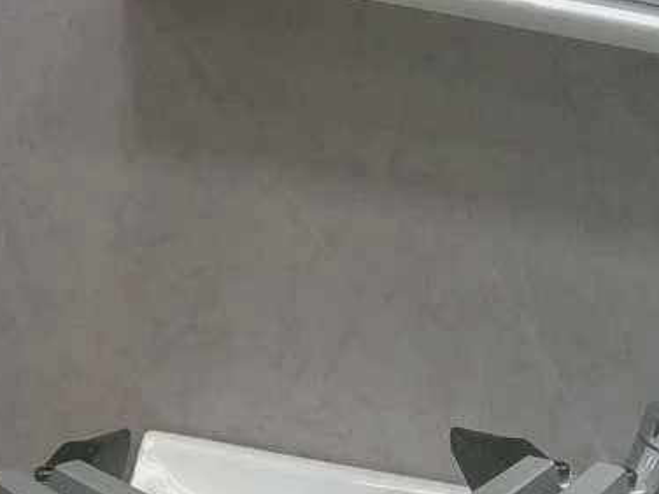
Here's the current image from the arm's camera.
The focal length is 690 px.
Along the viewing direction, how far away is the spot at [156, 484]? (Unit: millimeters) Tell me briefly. Roughly 551 mm from the viewpoint.
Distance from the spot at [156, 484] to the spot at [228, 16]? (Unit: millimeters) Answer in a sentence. That's roughly 384 mm.
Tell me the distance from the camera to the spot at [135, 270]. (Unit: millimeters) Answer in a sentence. That's 571 mm.
